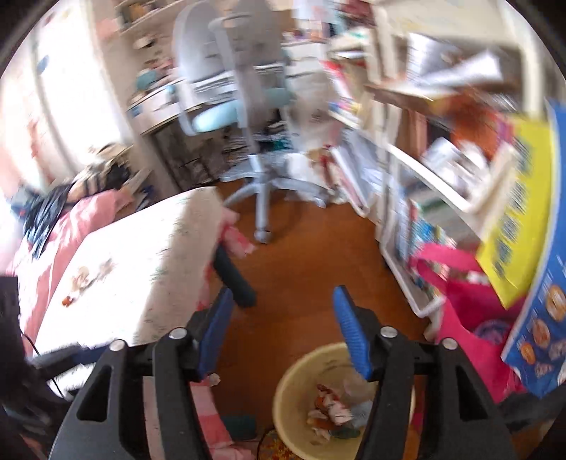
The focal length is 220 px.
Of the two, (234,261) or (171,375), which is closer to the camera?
(171,375)

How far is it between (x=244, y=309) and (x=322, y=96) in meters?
0.826

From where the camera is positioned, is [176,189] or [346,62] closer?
[346,62]

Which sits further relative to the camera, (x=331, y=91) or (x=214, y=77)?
(x=331, y=91)

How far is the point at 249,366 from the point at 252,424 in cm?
18.7

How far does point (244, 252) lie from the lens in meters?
0.593

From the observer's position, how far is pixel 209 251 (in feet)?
1.380

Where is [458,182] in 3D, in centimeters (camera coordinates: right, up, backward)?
(26.5, 8.3, -24.1)

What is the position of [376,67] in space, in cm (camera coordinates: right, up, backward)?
(22.0, 40.1, -36.0)

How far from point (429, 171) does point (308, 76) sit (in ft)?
2.107

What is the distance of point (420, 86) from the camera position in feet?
0.768

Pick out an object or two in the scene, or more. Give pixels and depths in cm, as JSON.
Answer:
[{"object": "table", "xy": [123, 283], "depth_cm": 30.0}]

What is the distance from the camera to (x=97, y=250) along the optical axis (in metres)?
0.430

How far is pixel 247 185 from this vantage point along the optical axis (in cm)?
104.5

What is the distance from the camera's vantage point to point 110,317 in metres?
0.249

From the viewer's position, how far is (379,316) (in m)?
0.573

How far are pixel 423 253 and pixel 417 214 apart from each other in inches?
10.86

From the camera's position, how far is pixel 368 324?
81 mm
